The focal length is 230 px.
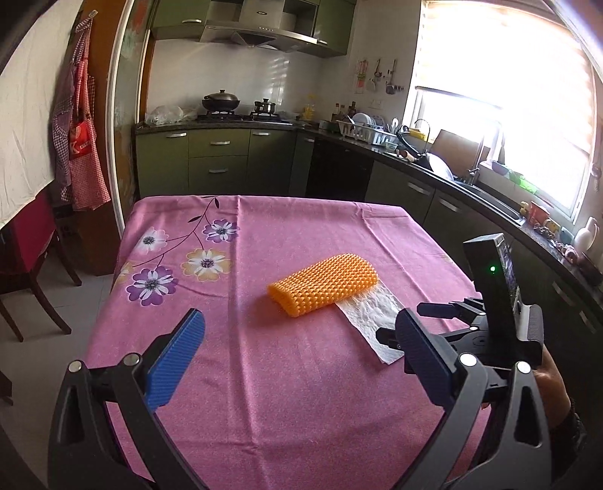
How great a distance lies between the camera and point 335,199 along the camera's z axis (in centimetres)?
149.5

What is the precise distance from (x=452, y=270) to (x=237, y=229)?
0.420 m

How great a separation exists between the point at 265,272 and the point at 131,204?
1459 mm

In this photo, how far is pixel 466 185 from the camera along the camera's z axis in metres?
0.981

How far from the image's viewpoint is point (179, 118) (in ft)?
4.885

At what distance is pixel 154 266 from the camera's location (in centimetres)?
28.2

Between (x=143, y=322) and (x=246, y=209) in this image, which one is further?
(x=246, y=209)

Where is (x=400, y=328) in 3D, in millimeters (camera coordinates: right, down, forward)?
(50, 40, 102)

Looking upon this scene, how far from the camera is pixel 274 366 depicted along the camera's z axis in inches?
7.88

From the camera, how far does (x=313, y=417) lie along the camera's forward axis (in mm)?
160

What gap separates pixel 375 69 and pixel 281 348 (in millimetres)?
2186

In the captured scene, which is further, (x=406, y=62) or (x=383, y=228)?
(x=406, y=62)

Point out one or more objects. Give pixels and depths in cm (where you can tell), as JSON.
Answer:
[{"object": "sink", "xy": [482, 188], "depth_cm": 102.8}, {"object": "sleeve", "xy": [324, 282], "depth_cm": 27.6}, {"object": "red chair", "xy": [26, 264]}, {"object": "apron", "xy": [81, 143]}, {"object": "napkin", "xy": [373, 320], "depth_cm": 26.3}]

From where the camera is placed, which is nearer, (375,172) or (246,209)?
(246,209)

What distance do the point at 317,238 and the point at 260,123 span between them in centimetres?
154.1

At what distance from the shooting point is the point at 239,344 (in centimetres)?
21.4

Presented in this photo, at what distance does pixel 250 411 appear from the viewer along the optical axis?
15.7cm

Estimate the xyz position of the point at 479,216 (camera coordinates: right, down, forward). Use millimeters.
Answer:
(697, -119, 694)
